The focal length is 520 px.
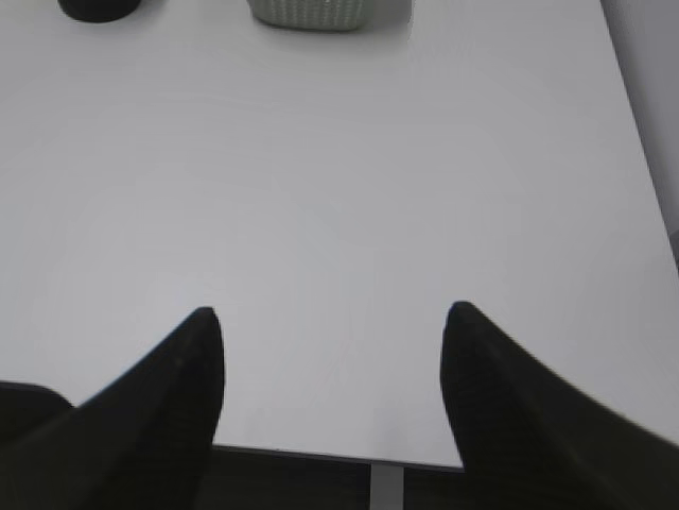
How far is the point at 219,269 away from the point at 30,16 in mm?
328

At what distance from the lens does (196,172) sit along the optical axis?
411 mm

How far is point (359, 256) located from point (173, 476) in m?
0.300

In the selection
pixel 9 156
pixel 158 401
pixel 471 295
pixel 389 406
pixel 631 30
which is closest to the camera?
pixel 158 401

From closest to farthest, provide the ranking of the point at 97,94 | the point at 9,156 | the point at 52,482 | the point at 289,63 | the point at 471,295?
the point at 52,482 → the point at 471,295 → the point at 9,156 → the point at 97,94 → the point at 289,63

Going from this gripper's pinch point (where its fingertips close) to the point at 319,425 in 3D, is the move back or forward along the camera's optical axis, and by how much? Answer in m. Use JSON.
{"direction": "forward", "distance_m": 0.197}

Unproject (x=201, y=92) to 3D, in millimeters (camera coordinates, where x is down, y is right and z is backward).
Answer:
(-124, -123, -456)

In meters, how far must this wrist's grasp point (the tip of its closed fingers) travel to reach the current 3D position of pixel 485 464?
0.041

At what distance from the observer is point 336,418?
0.321m

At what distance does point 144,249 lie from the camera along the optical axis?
37.2 centimetres

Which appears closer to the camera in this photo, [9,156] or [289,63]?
[9,156]

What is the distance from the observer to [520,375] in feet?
0.287

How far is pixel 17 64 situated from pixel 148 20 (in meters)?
0.120

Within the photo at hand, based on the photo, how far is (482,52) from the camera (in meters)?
0.512

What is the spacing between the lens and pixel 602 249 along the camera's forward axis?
401mm

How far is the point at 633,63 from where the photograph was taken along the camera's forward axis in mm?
542

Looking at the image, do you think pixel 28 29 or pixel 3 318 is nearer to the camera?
pixel 3 318

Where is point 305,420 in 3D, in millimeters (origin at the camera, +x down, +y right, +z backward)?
(113, -22, -319)

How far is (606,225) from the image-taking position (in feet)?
1.358

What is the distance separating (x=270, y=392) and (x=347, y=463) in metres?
0.063

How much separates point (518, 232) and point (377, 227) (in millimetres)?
110

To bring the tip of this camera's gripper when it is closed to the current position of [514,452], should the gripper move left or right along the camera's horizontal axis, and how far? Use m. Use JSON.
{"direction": "right", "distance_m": 0.028}

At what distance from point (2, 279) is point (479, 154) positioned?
36.9 cm

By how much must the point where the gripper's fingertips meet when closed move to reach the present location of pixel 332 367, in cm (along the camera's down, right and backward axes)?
(6.0, -0.5, -21.6)

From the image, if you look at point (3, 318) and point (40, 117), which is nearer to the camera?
point (3, 318)

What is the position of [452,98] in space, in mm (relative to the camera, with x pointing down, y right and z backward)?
(-125, 101, -476)

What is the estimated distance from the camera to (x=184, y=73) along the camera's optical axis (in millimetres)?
466
